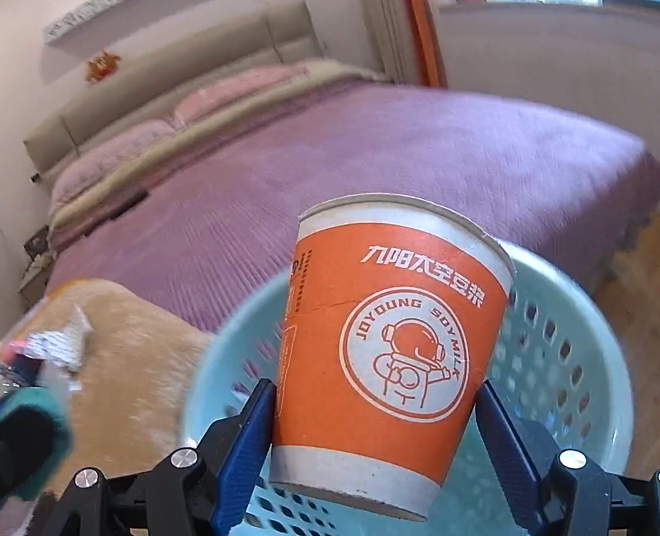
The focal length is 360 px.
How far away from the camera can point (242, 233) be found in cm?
76.7

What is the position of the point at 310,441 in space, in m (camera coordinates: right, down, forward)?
(-0.007, 0.049, 0.094)

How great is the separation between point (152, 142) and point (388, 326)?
5.532ft

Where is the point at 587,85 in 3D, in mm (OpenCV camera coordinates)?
(1120, -879, 1182)

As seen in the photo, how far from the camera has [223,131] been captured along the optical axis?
1.493 meters

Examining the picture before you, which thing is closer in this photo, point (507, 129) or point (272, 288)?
point (272, 288)

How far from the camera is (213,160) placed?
53.87 inches

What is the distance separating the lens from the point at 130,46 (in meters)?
1.665

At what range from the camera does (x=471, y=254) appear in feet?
0.363

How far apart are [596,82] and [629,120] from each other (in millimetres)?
224

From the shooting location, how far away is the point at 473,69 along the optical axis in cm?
175.6

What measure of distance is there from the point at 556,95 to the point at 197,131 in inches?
66.38

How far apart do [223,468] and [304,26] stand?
2.512 m

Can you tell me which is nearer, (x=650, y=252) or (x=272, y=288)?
(x=272, y=288)

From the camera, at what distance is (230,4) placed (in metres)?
1.819

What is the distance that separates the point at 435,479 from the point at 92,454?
0.222m

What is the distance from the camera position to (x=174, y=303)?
0.643 meters

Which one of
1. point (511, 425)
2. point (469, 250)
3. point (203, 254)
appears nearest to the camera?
point (511, 425)

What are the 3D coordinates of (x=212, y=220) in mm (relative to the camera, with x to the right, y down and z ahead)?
(-300, -122, 883)

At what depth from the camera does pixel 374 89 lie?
1594mm

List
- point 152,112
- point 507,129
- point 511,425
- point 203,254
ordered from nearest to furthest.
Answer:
point 511,425, point 203,254, point 507,129, point 152,112

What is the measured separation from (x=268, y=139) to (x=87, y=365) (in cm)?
123.4

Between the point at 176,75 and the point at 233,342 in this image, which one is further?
the point at 176,75
